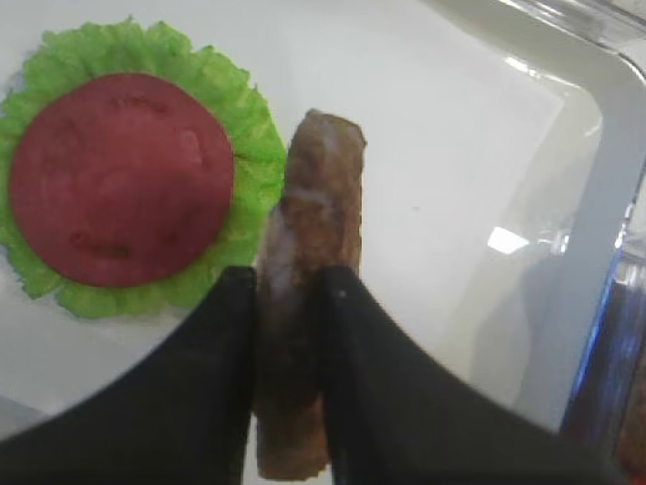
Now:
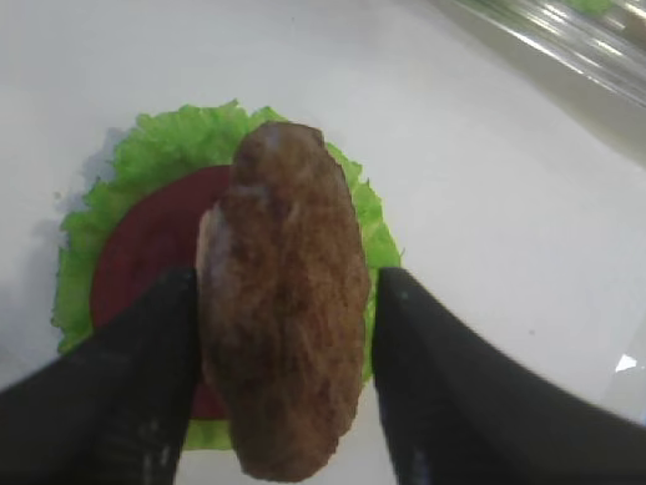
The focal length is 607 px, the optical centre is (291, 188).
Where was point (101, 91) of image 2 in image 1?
[13, 17]
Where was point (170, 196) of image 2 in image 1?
[73, 101]
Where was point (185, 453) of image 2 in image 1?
[110, 323]
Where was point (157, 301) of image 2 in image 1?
on the gripper
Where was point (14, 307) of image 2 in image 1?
out of view
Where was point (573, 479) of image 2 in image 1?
on the gripper
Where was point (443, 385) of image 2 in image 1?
on the gripper
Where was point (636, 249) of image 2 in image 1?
[508, 136]
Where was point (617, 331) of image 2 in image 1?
[491, 207]
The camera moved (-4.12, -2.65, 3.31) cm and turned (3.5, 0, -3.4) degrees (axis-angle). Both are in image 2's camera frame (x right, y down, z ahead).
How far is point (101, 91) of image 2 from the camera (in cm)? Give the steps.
In image 1: (13, 17)
Lens distortion: small
Without the rotation = (13, 17) rotated by (-3.5, 0, 3.4) degrees = (27, 41)
Disparity in x = 27 - 101 = -74 px
Pixels from centre = 27 - 291 = -264 px
Depth = (focal length · move right - pixels from centre · move ahead) / disparity = (607 · (-4.12) - (-264) · 3.31) / (-74) = (-2500.84 - (-873.84)) / (-74) = -1627 / (-74) = 22.0 cm
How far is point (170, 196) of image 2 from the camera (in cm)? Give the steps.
In image 1: (73, 101)
Lens distortion: small
Without the rotation = (73, 101) rotated by (-3.5, 0, 3.4) degrees = (79, 126)
Disparity in x = 79 - 170 = -91 px
Pixels from centre = 79 - 291 = -212 px
Depth = (focal length · move right - pixels from centre · move ahead) / disparity = (607 · (-4.12) - (-212) · 3.31) / (-91) = (-2500.84 - (-701.72)) / (-91) = -1799.12 / (-91) = 19.8 cm
